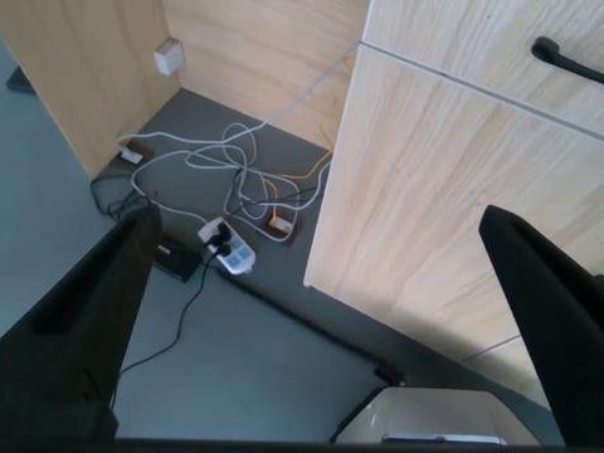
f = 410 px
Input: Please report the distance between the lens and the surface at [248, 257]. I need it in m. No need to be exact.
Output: I'd estimate 1.08 m.
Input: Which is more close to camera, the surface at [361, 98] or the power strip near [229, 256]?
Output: Pretty sure it's the surface at [361, 98].
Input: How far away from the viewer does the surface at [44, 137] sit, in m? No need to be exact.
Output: About 1.21 m.
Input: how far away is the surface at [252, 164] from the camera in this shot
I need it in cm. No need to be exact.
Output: Roughly 122 cm from the viewpoint.
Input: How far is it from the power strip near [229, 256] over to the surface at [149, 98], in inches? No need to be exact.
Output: It comes to 21 in.
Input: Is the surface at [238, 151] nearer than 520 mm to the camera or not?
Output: No.
